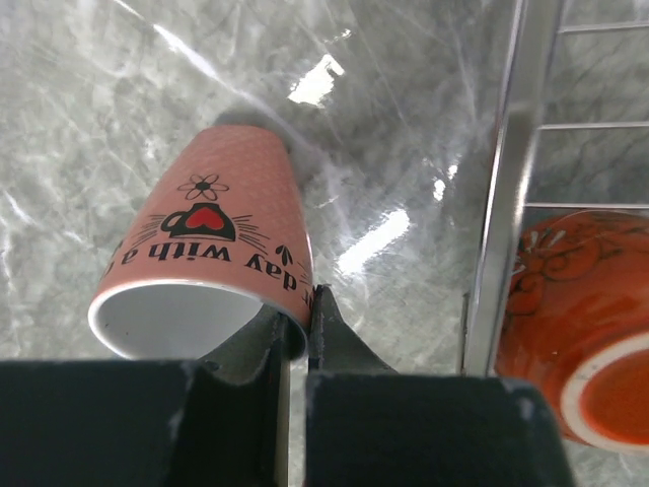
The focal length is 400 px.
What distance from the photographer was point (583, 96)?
0.507 ft

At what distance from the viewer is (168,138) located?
189 millimetres

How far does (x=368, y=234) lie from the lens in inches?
7.88

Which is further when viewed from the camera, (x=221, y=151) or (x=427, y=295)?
(x=427, y=295)

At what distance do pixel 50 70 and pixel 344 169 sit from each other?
143 mm

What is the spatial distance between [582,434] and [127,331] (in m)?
0.152

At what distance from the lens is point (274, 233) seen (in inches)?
4.86

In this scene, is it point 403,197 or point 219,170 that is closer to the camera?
point 219,170

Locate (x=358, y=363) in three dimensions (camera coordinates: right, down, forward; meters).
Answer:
(0.007, 0.023, 0.077)

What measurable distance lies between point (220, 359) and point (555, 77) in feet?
0.523

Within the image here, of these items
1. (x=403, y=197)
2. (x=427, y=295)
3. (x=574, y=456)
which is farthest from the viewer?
(x=574, y=456)

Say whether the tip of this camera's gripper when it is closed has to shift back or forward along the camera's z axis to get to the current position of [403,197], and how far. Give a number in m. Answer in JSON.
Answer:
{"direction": "forward", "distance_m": 0.038}

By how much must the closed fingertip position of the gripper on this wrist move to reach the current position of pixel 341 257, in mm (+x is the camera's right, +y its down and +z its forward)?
(15, -12, 60)

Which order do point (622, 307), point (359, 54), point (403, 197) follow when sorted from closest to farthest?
point (622, 307)
point (359, 54)
point (403, 197)

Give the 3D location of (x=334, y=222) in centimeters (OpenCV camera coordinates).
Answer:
(0.6, -1.2, 19.9)

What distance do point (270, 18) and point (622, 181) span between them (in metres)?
0.162

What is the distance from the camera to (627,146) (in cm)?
16.1

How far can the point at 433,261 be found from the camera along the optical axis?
0.202 meters

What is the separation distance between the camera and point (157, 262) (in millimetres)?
105

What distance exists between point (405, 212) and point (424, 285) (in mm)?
44

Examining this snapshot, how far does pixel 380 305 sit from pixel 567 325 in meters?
0.113

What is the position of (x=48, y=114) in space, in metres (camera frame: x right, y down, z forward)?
(-0.134, -0.064, 0.191)

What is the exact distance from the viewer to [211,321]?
0.504 feet

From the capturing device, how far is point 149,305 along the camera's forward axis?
14.0cm

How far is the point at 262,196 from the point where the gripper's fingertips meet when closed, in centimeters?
4.1

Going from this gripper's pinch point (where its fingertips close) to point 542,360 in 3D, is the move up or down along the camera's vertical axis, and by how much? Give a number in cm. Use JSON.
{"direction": "down", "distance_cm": 1.8}

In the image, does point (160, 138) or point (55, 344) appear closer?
point (160, 138)
